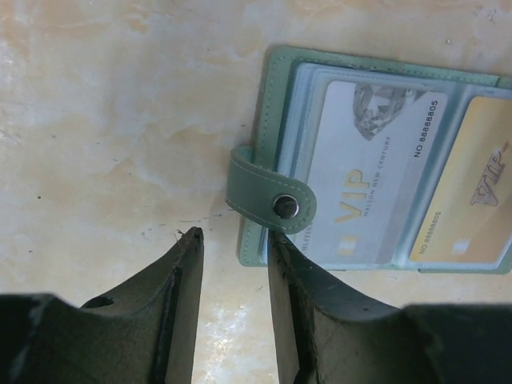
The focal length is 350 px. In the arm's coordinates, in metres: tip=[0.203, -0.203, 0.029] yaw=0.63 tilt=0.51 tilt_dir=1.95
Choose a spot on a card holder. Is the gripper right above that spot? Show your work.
Card holder: pixel (260, 178)
Spot straight below the gripper: (228, 217)
Offset right in the image ≈ 0.009 m
Offset up in the image ≈ 0.028 m
Image right, in the arm's axes = (cos(yaw), sin(yaw)) = (cos(0.63), sin(0.63)) = (0.808, 0.589)
Image up, in the arm's axes = (-sin(yaw), cos(yaw)) = (-0.589, 0.808)
Move = offset right * image right + offset up * image up = 0.009 * (0.808, 0.589) + 0.028 * (-0.589, 0.808) = (-0.009, 0.028) m
Goal = tip + move = (0.203, -0.203) + (-0.009, 0.028) = (0.194, -0.175) m
Length of the move = sqrt((-0.009)^2 + 0.028^2) = 0.029 m
Lined up (within 0.02 m)? 0.029 >= 0.02, so no
